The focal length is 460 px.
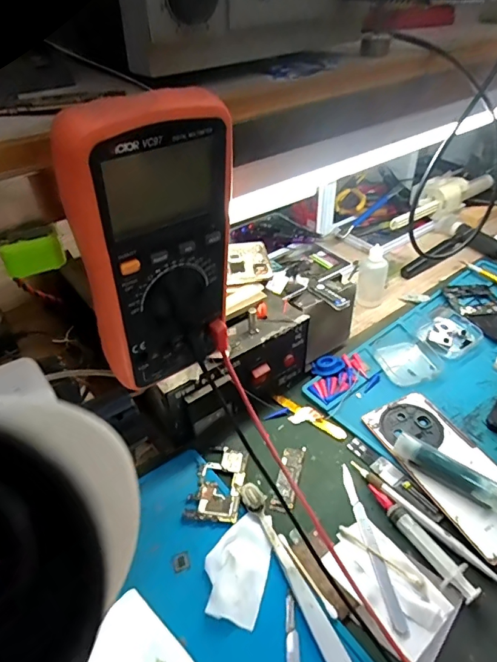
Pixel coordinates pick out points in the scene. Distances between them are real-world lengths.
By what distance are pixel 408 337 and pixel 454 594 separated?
28.5 cm

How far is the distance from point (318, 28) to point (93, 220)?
0.23 metres

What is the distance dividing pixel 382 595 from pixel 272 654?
90 mm

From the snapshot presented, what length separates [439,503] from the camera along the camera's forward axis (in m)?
0.39

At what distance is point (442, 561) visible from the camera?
34.9cm

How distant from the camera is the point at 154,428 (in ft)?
1.39

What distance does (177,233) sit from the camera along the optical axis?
25.7 centimetres

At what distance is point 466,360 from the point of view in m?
0.52

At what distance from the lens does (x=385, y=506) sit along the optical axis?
390mm

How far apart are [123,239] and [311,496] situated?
278 millimetres

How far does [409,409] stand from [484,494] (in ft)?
0.35

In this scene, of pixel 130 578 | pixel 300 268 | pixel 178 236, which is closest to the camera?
pixel 178 236

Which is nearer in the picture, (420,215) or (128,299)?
(128,299)

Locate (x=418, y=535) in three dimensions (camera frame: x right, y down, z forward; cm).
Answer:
(13.4, 16.2, 36.4)

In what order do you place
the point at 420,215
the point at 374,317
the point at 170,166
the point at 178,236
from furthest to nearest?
1. the point at 420,215
2. the point at 374,317
3. the point at 178,236
4. the point at 170,166

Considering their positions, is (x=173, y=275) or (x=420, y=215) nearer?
(x=173, y=275)

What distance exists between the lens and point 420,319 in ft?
1.89

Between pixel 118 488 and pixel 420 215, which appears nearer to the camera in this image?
pixel 118 488

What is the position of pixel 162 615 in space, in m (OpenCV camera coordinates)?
(-0.062, 0.204, 0.329)

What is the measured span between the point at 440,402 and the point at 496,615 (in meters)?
0.19

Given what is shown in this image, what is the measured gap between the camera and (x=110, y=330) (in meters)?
0.29

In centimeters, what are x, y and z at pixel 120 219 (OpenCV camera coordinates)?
(-6.5, -5.7, 23.3)

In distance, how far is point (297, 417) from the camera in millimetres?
470
